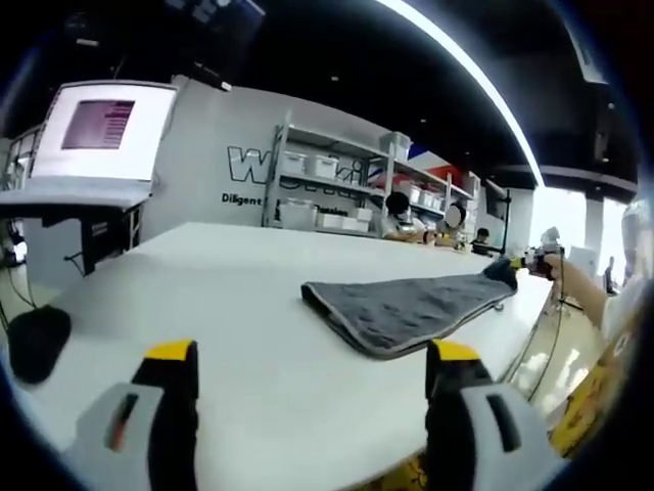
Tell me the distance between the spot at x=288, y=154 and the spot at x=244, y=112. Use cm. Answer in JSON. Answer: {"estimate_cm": 102.2}
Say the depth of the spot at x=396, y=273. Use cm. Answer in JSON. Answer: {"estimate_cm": 54.1}
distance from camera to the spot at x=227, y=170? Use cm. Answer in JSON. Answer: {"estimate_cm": 244.7}
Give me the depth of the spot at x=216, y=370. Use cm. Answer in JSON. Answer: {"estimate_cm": 13.3}
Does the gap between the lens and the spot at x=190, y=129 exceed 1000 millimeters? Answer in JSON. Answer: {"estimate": true}
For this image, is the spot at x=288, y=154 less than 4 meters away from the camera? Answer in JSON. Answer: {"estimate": true}
